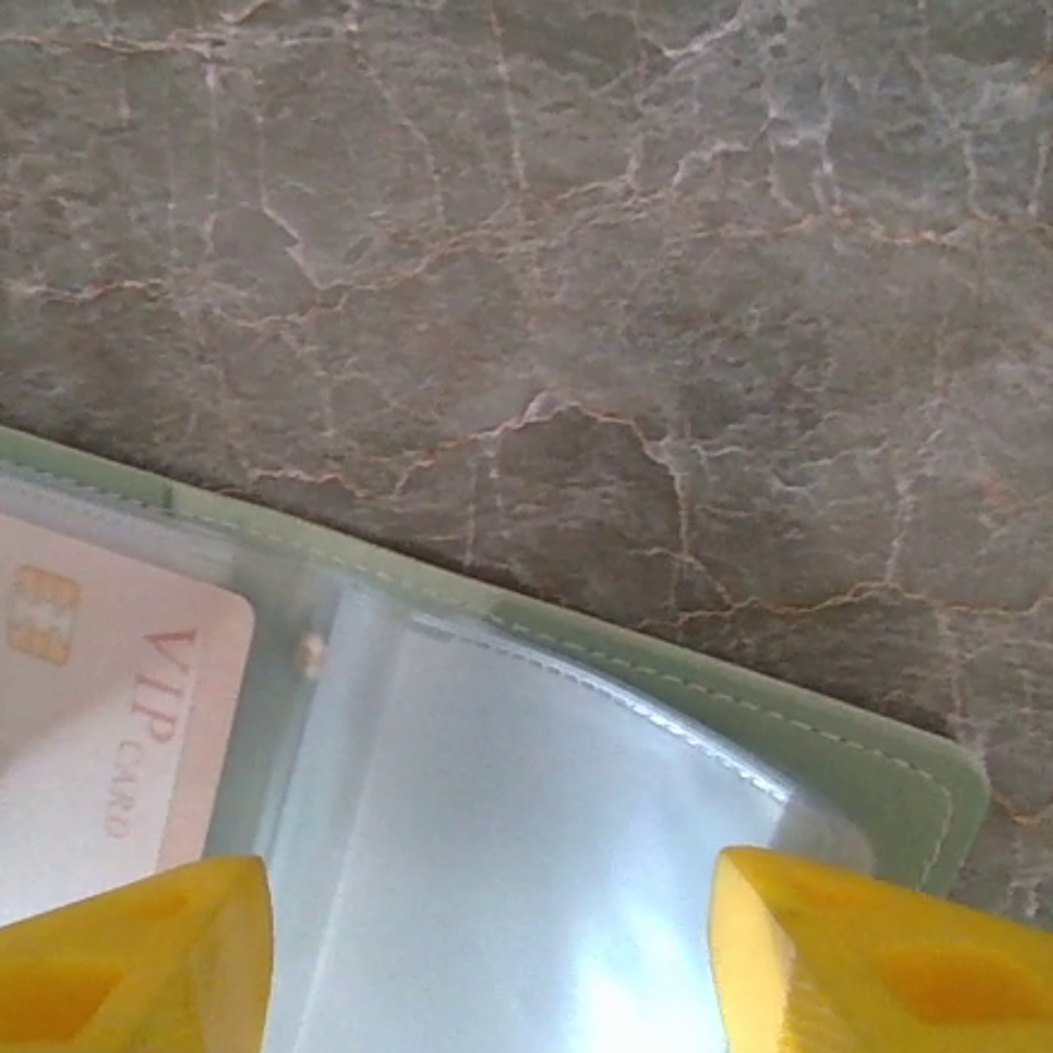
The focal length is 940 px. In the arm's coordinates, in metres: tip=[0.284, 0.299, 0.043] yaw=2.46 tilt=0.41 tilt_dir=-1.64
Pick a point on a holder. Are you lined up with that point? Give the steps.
Holder: pixel (521, 859)
Going straight down, the gripper lands at: (528, 804)
Gap right in the picture ≈ -0.001 m
Gap up in the picture ≈ -0.007 m
Picture right, in the arm's axes = (cos(yaw), sin(yaw)) = (cos(2.46), sin(2.46)) = (-0.777, 0.630)
Picture up, in the arm's axes = (-sin(yaw), cos(yaw)) = (-0.630, -0.777)
Move = gap right × picture right + gap up × picture up = -0.001 × (-0.777, 0.630) + (-0.007) × (-0.630, -0.777) = (0.005, 0.005) m
Target = tip + move = (0.284, 0.299) + (0.005, 0.005) = (0.289, 0.304) m
Distance to move = √(0.005² + 0.005²) = 0.007 m
Lined up (within 0.02 m)? 0.007 < 0.02, so yes
